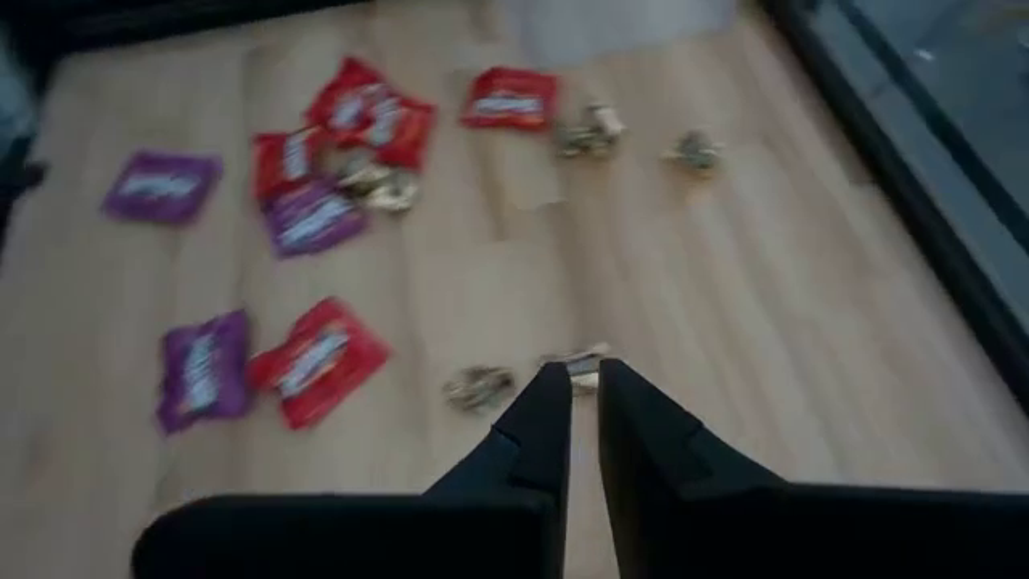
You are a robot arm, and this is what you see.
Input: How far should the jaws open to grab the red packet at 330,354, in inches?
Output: 2.9 inches.
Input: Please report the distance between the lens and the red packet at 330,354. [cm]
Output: 37.3 centimeters.
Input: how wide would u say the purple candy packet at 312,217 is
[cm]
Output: 7.2 centimeters.
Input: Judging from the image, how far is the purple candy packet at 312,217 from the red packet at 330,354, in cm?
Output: 12.1 centimeters.
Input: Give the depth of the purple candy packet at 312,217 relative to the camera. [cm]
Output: 42.4 centimeters.
